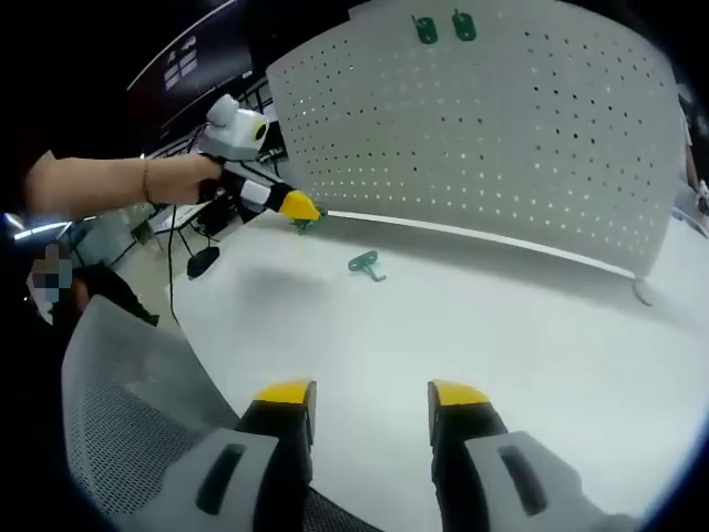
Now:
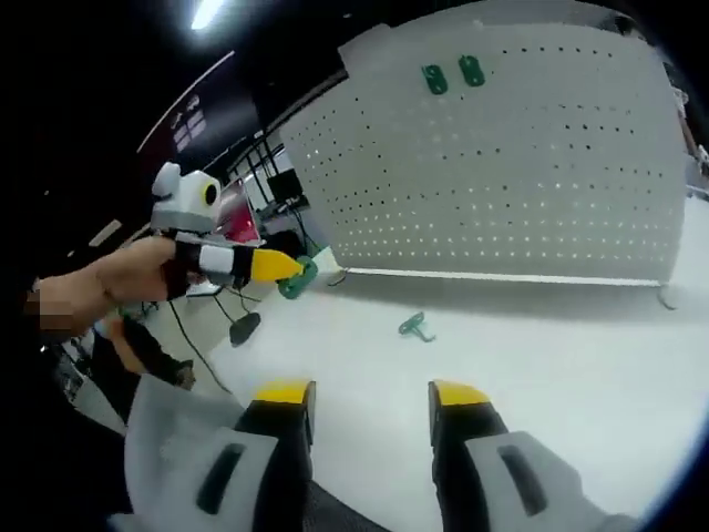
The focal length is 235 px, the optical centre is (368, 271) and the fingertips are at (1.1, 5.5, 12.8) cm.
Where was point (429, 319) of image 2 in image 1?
[383, 260]
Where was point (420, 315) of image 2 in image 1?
[373, 254]
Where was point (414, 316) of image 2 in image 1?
[366, 254]
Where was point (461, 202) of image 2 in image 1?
[438, 151]
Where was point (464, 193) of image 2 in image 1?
[442, 142]
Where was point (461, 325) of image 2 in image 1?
[418, 271]
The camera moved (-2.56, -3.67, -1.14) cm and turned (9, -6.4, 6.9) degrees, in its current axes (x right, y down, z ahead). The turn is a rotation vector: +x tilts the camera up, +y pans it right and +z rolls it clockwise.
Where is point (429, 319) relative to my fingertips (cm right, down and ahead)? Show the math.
Match in image 1: (383, 260)
Lens distortion: too large to triangulate
Depth by eye ≈ 33.6 cm
Right of the camera ≈ 9.0 cm
Down from the camera ≈ 7.1 cm
From the fingertips = (right, down, depth) - fingertips = (9.0, 7.1, 33.6) - (1.1, 5.5, 12.8) = (7.9, 1.6, 20.8) cm
If I closed now, would that point be between the fingertips? no
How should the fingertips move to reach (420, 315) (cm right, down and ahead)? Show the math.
Match in image 1: (373, 254)
Lens distortion: small
Corrected for the turn = (373, 254) rotated by (-9, 6.4, -6.9) degrees = (400, 289)
Parallax in y = 289 - 315 = -26 px
Pixels from centre = 289 - 271 = 18 px
Depth = (focal length · move down - pixels from centre · move ahead) / parallax = (235 · (-3.67) - 18 · (-1.14)) / (-26) = (-862.45 - (-20.52)) / (-26) = -841.93 / (-26) = 32.4 cm
Right of the camera ≈ 7.3 cm
Down from the camera ≈ 6.2 cm
From the fingertips = (right, down, depth) - fingertips = (7.3, 6.2, 32.4) - (1.1, 5.5, 12.8) = (6.2, 0.7, 19.6) cm
If I closed now, would that point be between the fingertips? no
